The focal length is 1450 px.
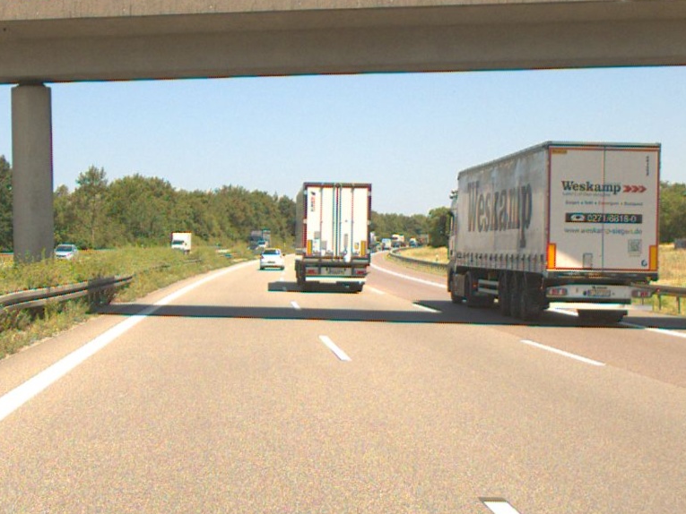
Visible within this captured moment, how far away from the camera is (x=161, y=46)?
3443cm

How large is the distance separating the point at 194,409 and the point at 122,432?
2.00 meters

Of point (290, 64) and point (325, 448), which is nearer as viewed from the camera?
point (325, 448)

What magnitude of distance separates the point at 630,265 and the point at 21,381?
1848 centimetres

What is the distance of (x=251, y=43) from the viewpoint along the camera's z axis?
34293mm

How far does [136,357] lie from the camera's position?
792 inches

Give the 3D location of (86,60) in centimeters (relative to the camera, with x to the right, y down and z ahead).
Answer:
(-619, -454, 3461)

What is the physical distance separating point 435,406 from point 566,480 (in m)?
4.66

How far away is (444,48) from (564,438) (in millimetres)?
22517

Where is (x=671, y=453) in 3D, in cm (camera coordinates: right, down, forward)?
(258, 148, 1161)

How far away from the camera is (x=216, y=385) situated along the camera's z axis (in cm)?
1644

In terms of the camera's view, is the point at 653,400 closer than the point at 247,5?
Yes

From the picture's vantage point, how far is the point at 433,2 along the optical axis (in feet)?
104

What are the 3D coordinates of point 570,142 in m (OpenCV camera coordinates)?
(4.95, -2.38, 31.90)

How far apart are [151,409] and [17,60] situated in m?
22.5

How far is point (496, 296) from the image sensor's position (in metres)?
41.9

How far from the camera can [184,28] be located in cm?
3391

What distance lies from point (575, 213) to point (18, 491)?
949 inches

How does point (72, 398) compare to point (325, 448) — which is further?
point (72, 398)

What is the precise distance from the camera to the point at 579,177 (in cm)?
3193

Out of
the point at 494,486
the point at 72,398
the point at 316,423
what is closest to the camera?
the point at 494,486

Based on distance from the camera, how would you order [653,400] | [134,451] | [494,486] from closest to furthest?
1. [494,486]
2. [134,451]
3. [653,400]

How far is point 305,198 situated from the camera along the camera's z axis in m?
53.9
